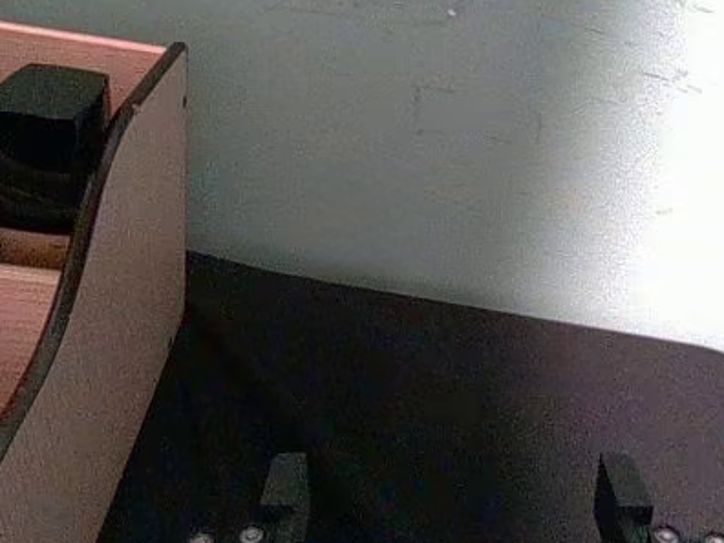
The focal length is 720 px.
| camera range to the box at (46, 152) (inches) | 8.4 |
| range to the surface at (686, 4) (inches) | 12.4 |
| the surface at (134, 492) z distance from camera (inches) | 11.1 |
| the surface at (331, 10) depth from viewpoint (inches) | 13.2 |
| measured depth of the surface at (470, 50) (inches) | 13.3 |
| the surface at (629, 172) depth (from camera) (inches) | 14.3 |
| range to the surface at (33, 317) (inches) | 8.7 |
| the surface at (545, 293) distance from lens (inches) | 16.1 |
